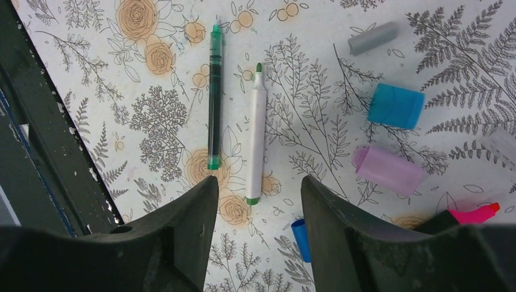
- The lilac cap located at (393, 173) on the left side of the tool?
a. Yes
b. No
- b.
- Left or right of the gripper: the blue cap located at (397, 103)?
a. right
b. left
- a.
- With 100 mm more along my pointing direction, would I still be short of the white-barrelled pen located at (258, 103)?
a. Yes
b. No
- b.
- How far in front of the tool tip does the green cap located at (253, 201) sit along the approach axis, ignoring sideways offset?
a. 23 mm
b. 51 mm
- a.
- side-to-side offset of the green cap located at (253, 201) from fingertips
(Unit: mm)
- left 5 mm
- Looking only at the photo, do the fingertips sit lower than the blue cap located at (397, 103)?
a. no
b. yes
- b.
